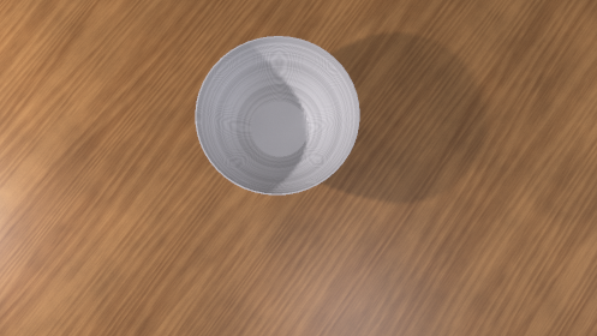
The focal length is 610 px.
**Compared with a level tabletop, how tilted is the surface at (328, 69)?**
60 degrees

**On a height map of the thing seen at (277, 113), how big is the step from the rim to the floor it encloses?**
5.1cm

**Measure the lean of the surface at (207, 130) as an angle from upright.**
30 degrees

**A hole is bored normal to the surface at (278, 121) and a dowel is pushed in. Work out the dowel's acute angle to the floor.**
90 degrees

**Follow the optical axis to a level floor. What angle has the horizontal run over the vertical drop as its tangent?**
10 degrees

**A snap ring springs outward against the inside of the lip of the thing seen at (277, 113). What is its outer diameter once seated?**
12.9cm

